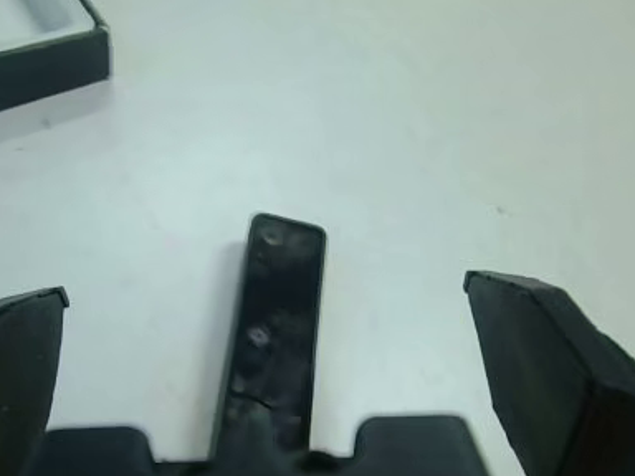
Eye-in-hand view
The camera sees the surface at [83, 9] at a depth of 0.183 m.
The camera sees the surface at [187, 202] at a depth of 0.181 m.
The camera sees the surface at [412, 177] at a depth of 0.221 m.
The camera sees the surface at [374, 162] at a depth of 0.219 m.
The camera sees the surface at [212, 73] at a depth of 0.217 m.
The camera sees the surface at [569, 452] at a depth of 0.080 m.
